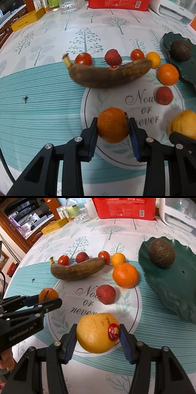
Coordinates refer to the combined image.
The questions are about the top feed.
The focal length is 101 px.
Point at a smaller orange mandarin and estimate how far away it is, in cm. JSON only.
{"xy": [111, 125], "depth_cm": 9.5}
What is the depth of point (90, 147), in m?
0.073
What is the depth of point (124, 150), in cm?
13.6
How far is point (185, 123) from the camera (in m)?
0.100
